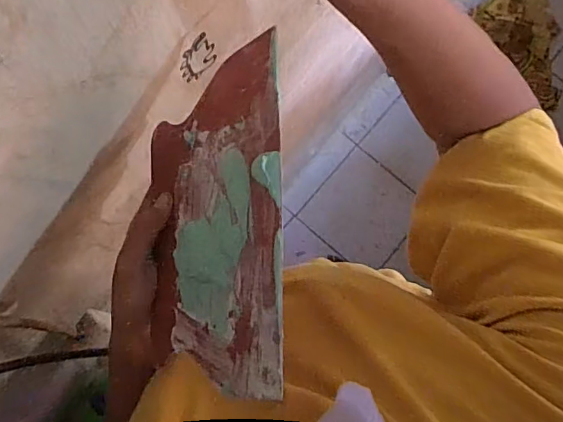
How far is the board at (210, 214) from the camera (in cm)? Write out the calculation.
Edges: (270, 27), (275, 401)
Real span ≈ 23.9 cm
Span in the image = sqrt((275 - 270)^2 + (401 - 27)^2) = 374 px
Focal length ≈ 500 px
Distance from the camera = focal length * real span / span in the image = 500 * 23.9 / 374 = 32.0 cm
